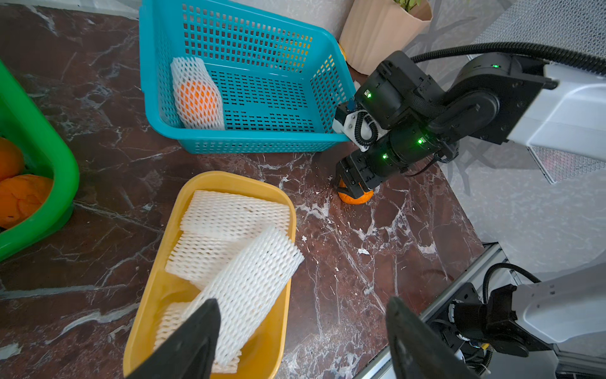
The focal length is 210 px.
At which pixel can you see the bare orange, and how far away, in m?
[356, 197], 0.365 m

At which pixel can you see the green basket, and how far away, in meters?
(49, 157), 0.208 meters

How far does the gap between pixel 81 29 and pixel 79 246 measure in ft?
1.138

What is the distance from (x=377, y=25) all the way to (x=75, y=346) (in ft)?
2.475

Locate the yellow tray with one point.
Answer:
(230, 176)

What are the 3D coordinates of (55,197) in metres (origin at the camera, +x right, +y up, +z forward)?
(-0.232, -0.008, 0.200)

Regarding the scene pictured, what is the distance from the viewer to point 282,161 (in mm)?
430

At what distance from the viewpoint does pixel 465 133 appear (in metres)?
0.218

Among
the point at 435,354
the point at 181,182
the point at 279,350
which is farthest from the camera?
the point at 181,182

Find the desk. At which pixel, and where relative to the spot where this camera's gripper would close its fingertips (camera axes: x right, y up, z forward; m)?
(360, 262), offset (0.116, -0.086, 0.326)

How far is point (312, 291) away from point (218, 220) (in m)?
0.198

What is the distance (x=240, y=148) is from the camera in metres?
0.368

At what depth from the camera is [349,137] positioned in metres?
0.363

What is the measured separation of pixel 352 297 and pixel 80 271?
39.7 centimetres

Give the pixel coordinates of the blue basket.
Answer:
[262,145]

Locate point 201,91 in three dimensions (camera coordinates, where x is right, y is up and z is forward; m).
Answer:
(-0.158, 0.145, 0.337)

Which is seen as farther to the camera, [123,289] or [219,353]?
[123,289]

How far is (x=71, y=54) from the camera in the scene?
33.9cm

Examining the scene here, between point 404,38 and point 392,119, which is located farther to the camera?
point 404,38

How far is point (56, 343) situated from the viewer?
23.1cm

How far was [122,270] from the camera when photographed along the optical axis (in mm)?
274

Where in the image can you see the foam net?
[252,275]

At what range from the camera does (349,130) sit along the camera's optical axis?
1.181 ft
